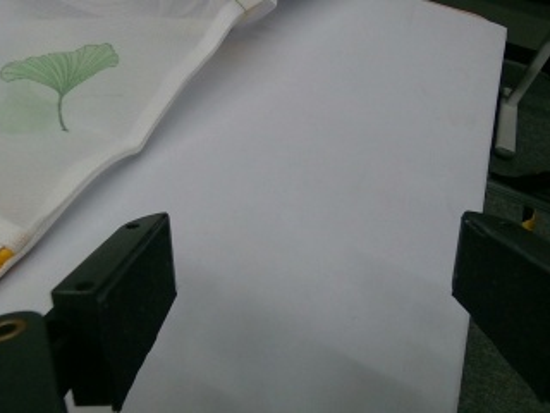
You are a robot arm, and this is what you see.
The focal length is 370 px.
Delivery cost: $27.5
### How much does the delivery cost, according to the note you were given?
The delivery costs $27.5.

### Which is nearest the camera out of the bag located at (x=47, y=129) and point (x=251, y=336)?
point (x=251, y=336)

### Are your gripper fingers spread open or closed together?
My gripper fingers are spread open.

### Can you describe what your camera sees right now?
I see a plain white surface with a pale, bag-like item at the upper left, printed with a green fan-shaped leaf. My two black gripper fingers come in from the lower left and right. Beyond the surface's right edge, the dark floor and part of what looks like a furniture leg are visible.

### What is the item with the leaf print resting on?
It is resting on a flat white surface.

